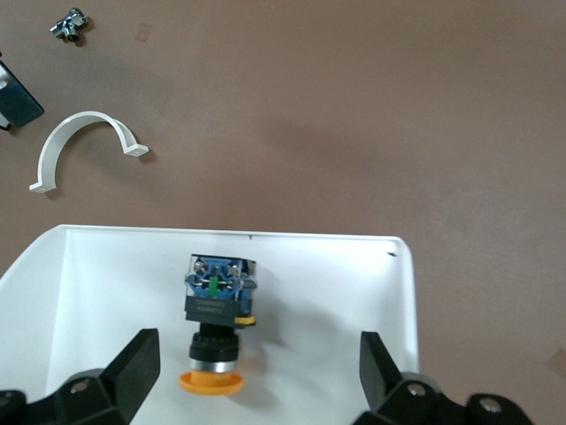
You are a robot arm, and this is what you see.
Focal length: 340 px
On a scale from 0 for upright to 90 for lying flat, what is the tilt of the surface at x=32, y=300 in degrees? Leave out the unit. 11
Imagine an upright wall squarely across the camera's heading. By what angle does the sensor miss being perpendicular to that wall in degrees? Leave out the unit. 15
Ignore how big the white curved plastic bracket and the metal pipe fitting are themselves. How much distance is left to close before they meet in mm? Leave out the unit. 139
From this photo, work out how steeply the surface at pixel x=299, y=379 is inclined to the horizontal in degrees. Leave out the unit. 4
